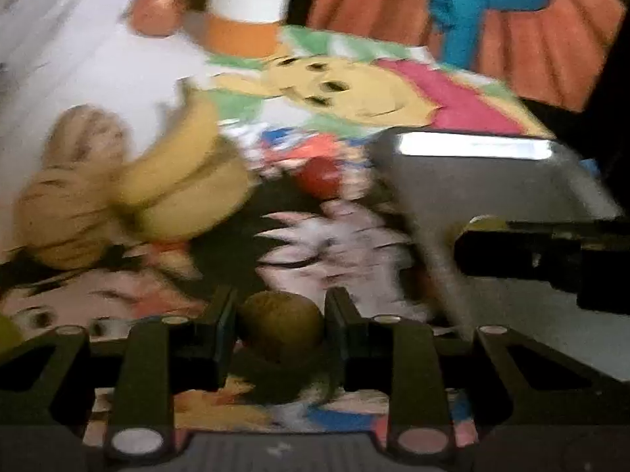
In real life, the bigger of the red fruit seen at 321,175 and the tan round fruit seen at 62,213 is the tan round fruit.
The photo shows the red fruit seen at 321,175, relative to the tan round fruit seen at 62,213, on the right.
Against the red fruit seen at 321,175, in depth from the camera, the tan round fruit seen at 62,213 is closer.
